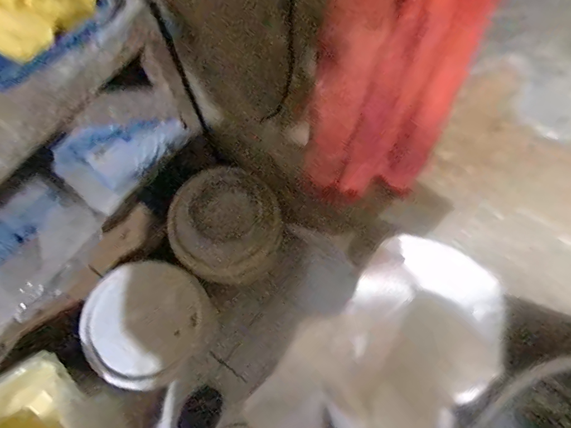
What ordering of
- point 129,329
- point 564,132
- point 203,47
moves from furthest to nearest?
point 129,329 → point 203,47 → point 564,132

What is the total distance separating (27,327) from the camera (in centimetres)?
82.3

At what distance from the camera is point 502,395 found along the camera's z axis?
0.56 metres

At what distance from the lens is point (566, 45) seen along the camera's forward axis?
312 mm

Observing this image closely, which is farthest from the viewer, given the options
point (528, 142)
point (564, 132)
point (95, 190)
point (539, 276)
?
point (95, 190)

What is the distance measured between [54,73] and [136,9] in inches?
6.32

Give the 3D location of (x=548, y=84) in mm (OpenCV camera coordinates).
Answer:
(241, -118, 348)

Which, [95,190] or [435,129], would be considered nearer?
[435,129]

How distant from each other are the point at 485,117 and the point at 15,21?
0.65m

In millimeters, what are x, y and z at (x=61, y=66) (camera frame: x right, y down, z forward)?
(-338, -223, 573)

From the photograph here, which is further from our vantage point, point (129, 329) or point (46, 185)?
point (129, 329)

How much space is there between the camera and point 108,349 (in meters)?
0.94

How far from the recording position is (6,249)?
79.2 cm

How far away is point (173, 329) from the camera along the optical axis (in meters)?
1.00

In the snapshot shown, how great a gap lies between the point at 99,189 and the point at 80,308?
32.7 cm

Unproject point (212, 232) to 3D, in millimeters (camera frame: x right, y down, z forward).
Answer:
(-196, 48, 1013)

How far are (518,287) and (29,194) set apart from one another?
0.94m

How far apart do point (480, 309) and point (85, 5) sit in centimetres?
72.7

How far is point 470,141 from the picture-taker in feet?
1.52

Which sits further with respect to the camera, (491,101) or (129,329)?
(129,329)

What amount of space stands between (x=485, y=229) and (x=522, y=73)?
0.30 m

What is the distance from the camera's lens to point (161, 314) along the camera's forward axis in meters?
1.00

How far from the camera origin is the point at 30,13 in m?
0.55
